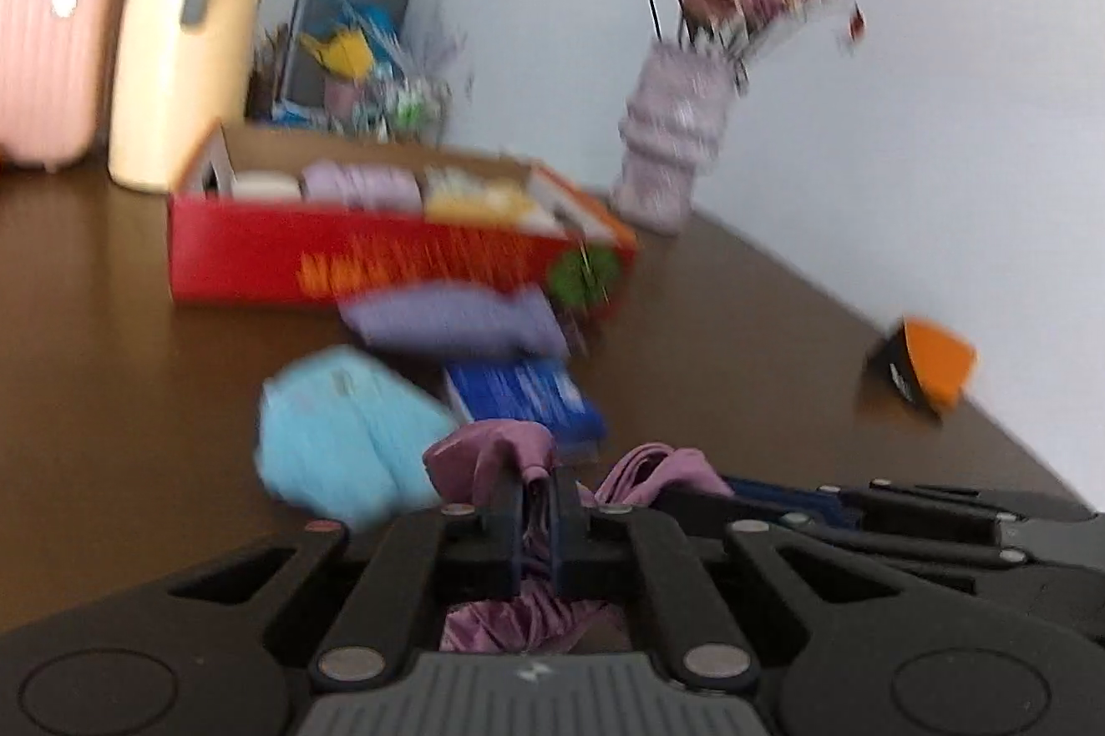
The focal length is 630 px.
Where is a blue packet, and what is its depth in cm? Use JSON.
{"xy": [525, 396], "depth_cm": 32.0}
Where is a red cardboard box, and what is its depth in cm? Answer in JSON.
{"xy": [375, 258], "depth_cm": 38.0}
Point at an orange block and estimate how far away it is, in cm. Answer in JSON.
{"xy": [930, 366], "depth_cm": 54.9}
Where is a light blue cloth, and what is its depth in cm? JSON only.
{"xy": [337, 438], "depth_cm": 24.5}
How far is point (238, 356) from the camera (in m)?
0.321
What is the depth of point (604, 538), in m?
0.102
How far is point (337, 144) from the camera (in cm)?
53.9
